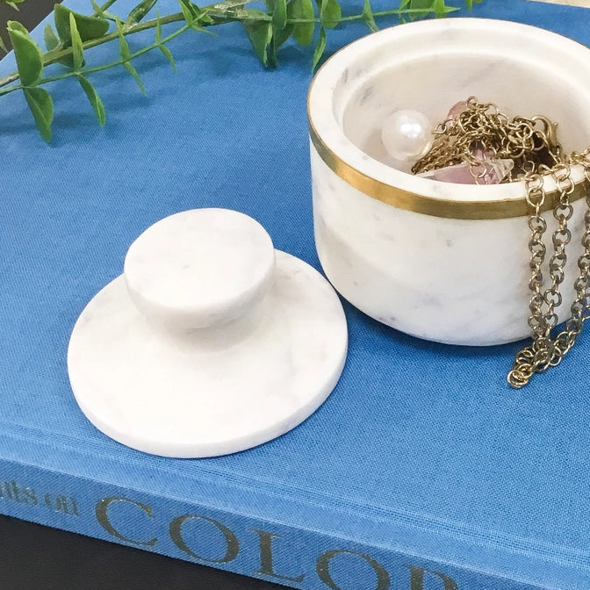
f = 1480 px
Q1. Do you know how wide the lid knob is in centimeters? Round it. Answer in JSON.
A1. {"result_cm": 5}

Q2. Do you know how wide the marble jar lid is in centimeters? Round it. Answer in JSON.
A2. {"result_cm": 9}

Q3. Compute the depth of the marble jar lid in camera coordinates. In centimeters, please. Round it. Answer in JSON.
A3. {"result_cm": 45}

